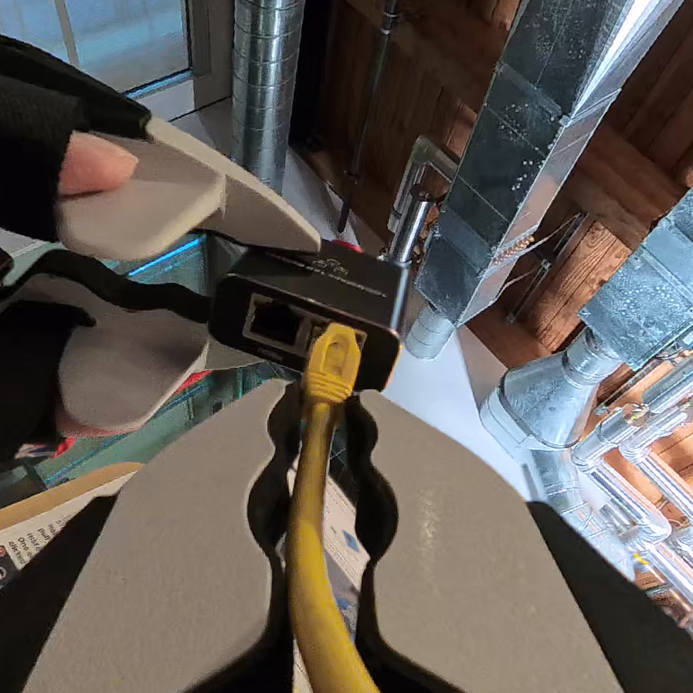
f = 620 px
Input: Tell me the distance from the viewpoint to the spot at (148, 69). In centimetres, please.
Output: 362.4 centimetres
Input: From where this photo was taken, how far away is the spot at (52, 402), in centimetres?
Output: 16.7 centimetres
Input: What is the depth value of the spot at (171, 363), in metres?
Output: 0.184 metres
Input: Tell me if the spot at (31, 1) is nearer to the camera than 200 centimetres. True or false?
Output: false
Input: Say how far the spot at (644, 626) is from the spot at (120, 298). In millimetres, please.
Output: 165 millimetres
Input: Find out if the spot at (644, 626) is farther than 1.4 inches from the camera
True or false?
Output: true
